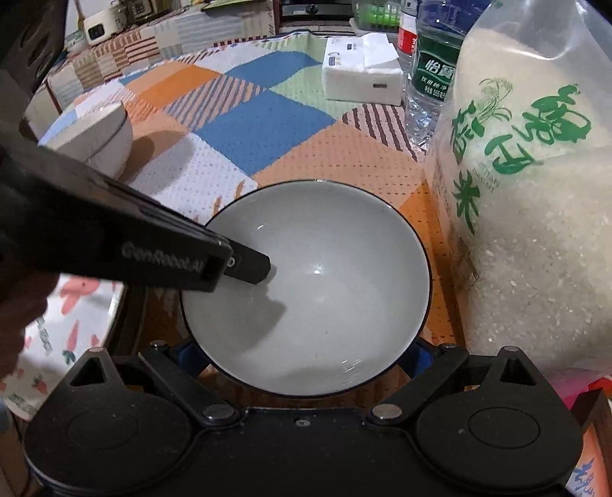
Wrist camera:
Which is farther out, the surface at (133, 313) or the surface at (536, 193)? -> the surface at (133, 313)
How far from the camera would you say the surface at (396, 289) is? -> 5.3 inches
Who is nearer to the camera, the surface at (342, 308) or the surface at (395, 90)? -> the surface at (342, 308)
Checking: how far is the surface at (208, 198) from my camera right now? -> 9.3 inches
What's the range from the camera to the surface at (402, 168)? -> 9.3 inches
